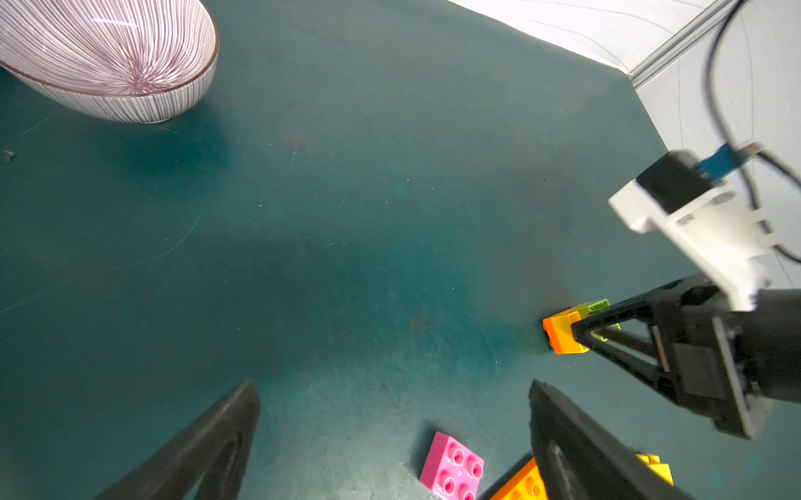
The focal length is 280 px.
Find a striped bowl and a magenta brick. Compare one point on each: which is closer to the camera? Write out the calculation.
Striped bowl: pixel (121, 59), depth ≈ 20.5 cm
Magenta brick: pixel (452, 474), depth ≈ 18.2 cm
Depths: 18.2 < 20.5
Closer: magenta brick
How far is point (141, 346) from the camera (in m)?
0.160
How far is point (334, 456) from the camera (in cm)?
17.6
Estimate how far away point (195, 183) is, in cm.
20.2
